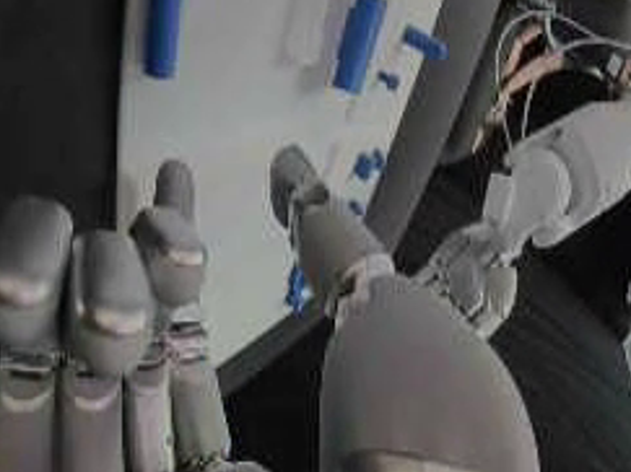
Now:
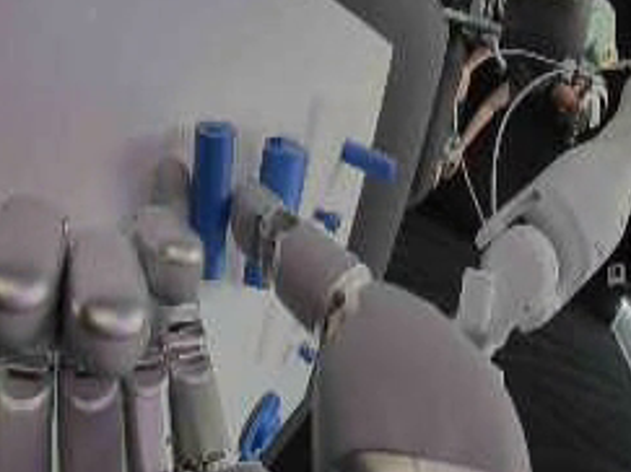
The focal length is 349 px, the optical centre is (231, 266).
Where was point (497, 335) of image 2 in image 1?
[513, 241]
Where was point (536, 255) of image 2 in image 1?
[553, 177]
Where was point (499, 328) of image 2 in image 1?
[515, 233]
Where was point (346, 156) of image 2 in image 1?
[409, 38]
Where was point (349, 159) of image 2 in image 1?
[411, 41]
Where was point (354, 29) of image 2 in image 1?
out of view
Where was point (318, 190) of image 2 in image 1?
[384, 51]
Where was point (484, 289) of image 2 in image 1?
[505, 191]
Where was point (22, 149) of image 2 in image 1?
out of view
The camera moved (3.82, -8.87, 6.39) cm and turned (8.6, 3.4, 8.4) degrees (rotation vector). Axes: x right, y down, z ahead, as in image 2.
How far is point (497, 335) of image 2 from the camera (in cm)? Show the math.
Match in image 1: (513, 241)
Lens distortion: too large to triangulate
Depth by eye ~ 31.0 cm
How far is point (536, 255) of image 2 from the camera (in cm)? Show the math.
Match in image 1: (553, 177)
Lens distortion: too large to triangulate
Depth by eye ~ 27.3 cm
